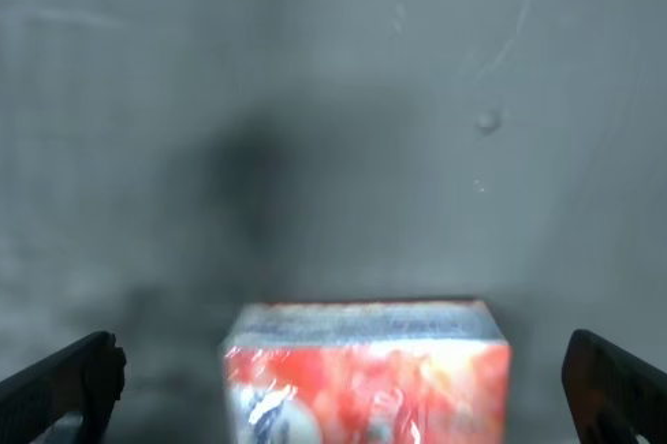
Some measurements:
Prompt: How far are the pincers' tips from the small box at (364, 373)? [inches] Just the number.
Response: 0.9

